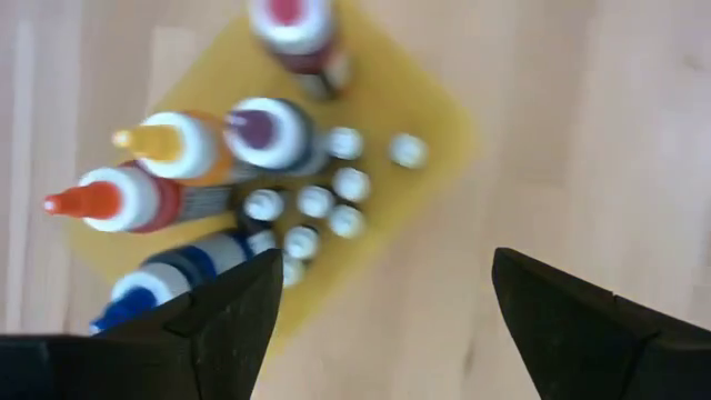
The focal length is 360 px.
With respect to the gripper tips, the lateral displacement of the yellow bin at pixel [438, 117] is 4.0 centimeters to the right.
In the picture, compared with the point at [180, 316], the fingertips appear higher.
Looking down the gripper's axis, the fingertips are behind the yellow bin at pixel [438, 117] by 13.5 centimeters.
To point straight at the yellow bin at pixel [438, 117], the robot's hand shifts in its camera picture up.
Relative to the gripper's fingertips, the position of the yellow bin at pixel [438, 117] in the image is higher.
